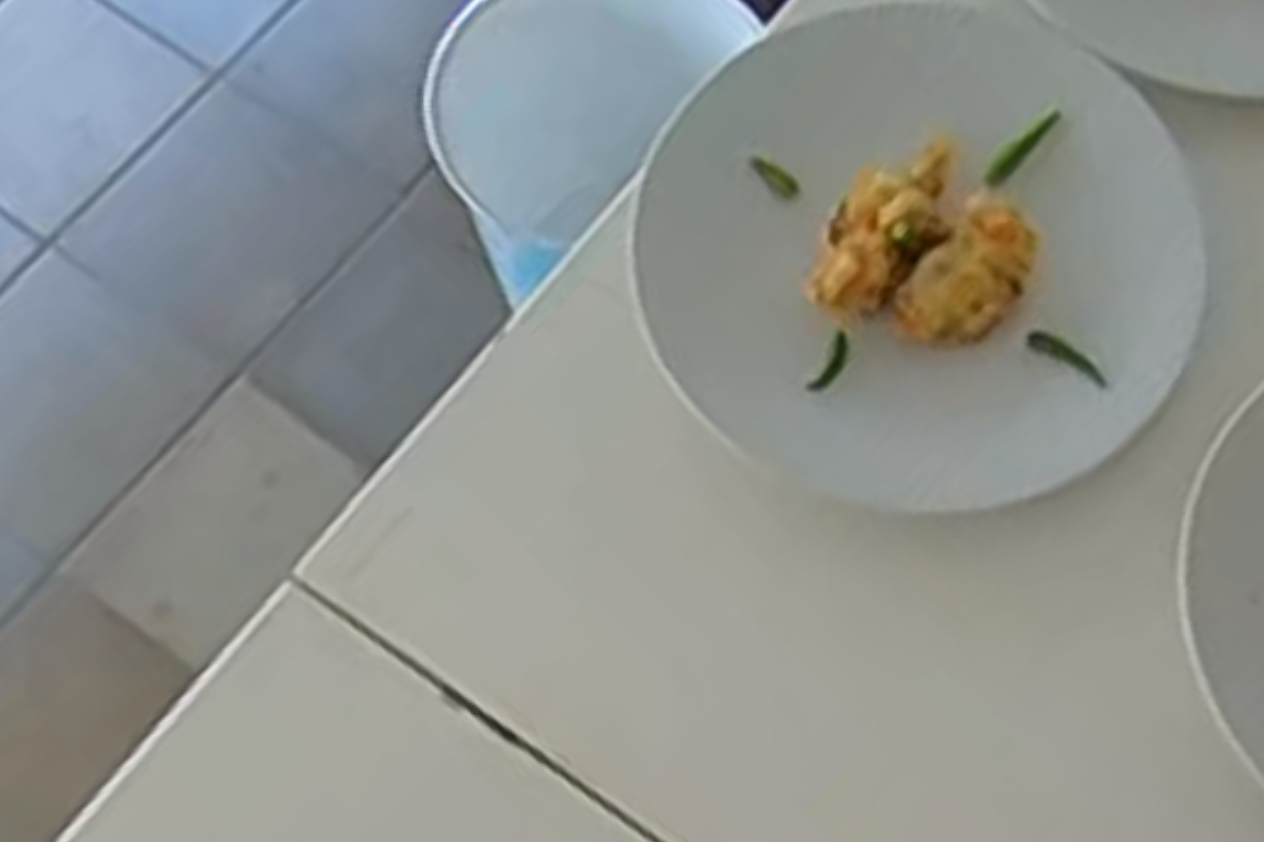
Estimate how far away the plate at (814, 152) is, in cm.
68.7
